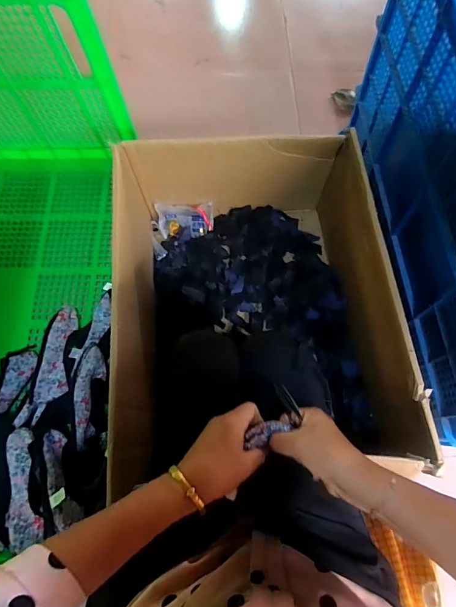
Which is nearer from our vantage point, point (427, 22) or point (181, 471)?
point (181, 471)

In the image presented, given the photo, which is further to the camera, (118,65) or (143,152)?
(118,65)

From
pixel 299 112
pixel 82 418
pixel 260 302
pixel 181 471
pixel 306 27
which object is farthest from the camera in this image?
pixel 306 27

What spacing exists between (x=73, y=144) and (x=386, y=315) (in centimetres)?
94.6

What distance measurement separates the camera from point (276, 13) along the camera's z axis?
135.8 cm

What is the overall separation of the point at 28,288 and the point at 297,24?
1.260m

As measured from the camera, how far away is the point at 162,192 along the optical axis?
0.924 metres

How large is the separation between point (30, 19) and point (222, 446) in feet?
2.885

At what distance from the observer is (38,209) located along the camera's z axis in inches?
41.38

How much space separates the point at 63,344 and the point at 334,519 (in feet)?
2.091

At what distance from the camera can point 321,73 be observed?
1238 mm

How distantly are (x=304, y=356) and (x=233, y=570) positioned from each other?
0.256m

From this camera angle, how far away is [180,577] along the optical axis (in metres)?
0.413

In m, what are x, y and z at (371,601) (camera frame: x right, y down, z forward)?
(0.160, 0.332, 0.389)

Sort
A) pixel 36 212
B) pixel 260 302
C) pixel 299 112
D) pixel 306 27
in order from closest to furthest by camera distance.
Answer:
pixel 260 302, pixel 36 212, pixel 299 112, pixel 306 27

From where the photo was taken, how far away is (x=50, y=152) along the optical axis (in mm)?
1091

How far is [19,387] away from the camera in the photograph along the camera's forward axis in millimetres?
851

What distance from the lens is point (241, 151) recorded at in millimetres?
797

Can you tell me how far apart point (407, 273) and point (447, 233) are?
0.555 ft

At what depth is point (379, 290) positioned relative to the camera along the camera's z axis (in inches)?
27.24

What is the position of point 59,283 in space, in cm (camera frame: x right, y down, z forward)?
(-41.4, -4.7, 97.2)

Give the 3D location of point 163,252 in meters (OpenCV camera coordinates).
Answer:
(-0.158, -0.126, 0.967)
